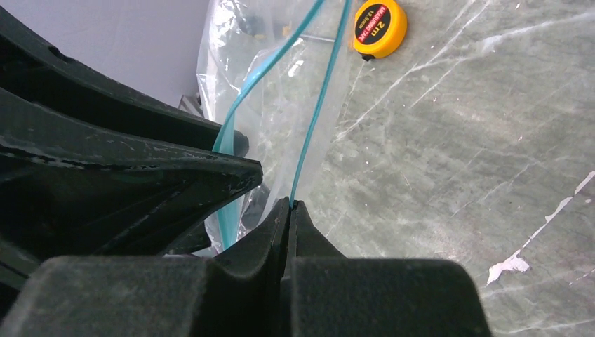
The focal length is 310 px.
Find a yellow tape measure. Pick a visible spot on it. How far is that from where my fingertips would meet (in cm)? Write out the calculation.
Where the fingertips would meet: at (291, 205), depth ~ 14.9 cm
Yellow tape measure: at (381, 19), depth ~ 29.5 cm
Forward = object depth - fingertip depth = 29.5 - 14.9 = 14.6 cm
Right of the fingertips ~ 8.2 cm
Down from the fingertips ~ -16.2 cm
Total distance = sqrt(forward**2 + right**2 + down**2) = sqrt(14.6**2 + 8.2**2 + (-16.2)**2) = 23.3 cm
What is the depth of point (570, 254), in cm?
21.0
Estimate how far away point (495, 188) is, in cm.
24.2
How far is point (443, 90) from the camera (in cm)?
27.3
